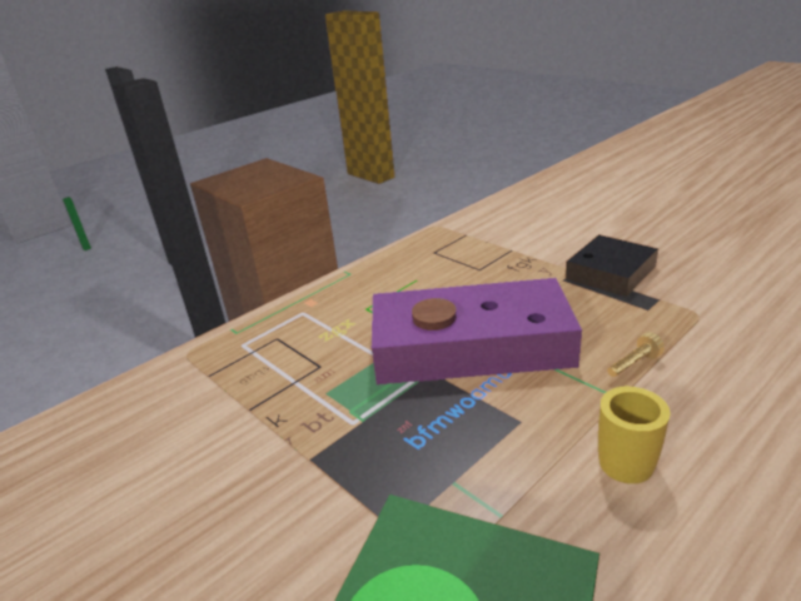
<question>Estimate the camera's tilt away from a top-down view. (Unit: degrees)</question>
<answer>59°</answer>
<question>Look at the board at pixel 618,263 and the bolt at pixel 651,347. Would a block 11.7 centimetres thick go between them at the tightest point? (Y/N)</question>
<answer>N</answer>
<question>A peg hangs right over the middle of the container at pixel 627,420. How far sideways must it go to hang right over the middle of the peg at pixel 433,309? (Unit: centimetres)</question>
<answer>16.5 centimetres</answer>
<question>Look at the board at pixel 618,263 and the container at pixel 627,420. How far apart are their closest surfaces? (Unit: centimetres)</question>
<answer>17.7 centimetres</answer>
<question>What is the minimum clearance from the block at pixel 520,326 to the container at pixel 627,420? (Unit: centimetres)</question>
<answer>7.5 centimetres</answer>
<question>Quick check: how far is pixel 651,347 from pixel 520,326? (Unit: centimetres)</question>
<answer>9.9 centimetres</answer>
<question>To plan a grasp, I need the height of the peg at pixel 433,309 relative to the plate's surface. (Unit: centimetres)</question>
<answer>0.8 centimetres</answer>
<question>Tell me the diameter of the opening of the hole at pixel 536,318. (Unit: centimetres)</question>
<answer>1.4 centimetres</answer>
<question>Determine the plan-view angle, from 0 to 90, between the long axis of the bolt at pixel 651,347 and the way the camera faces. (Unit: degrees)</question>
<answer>56°</answer>
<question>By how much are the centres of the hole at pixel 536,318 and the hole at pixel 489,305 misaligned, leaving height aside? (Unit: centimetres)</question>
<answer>3.9 centimetres</answer>
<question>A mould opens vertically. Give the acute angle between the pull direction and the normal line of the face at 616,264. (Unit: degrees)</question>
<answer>0°</answer>
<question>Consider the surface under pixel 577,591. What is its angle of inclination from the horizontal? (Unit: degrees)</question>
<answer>0°</answer>
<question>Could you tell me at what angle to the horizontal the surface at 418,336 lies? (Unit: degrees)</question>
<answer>1°</answer>
